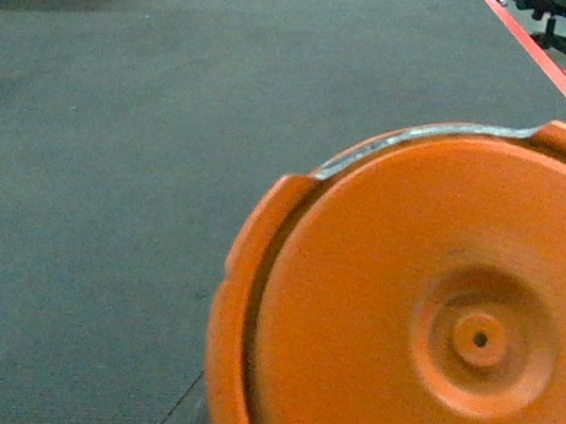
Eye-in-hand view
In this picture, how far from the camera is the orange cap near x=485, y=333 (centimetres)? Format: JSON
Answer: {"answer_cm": 6.9}
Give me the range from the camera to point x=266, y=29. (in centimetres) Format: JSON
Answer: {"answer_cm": 100.0}
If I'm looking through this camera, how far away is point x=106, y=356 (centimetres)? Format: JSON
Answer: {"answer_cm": 39.4}
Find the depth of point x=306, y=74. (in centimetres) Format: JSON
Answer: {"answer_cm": 81.9}
